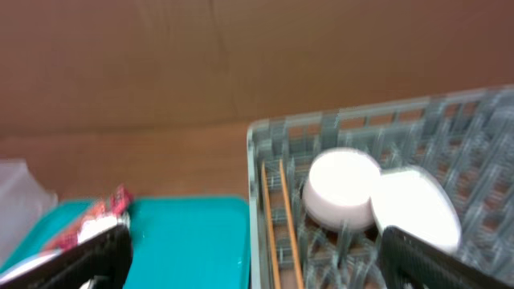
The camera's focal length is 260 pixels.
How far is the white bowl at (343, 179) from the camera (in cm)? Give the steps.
Real size ≈ 12.0 cm
Edge pixels: (334, 229), (346, 147)
Apparent size = √((346 − 334)² + (229 − 147)²) = 83 px
Depth = focal length × real size / apparent size = 260 × 12.0 / 83 = 37.6 cm
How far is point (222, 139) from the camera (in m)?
0.616
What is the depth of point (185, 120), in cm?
67.8
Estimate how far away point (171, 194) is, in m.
0.506
